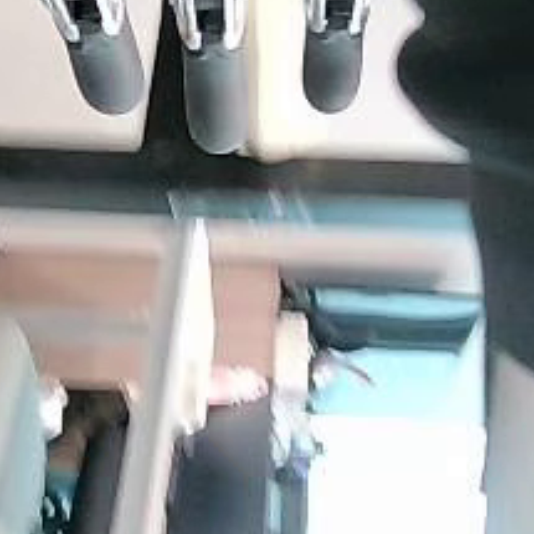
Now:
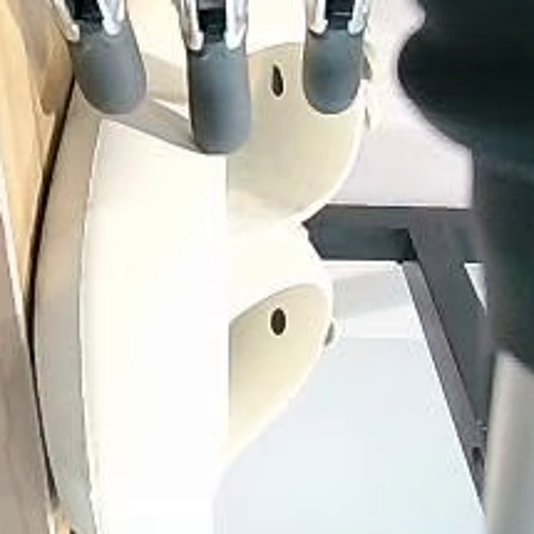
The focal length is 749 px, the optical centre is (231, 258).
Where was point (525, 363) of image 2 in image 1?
on the gripper
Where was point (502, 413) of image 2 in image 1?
on the gripper
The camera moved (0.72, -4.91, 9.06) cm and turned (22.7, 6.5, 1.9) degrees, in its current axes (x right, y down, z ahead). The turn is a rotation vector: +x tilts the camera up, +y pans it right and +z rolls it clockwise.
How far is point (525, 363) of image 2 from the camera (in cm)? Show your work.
Match in image 1: it moves with the camera, so can't triangulate
Estimated depth: about 7.0 cm
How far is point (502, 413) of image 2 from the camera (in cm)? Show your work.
Match in image 1: it moves with the camera, so can't triangulate
Estimated depth: about 7.6 cm
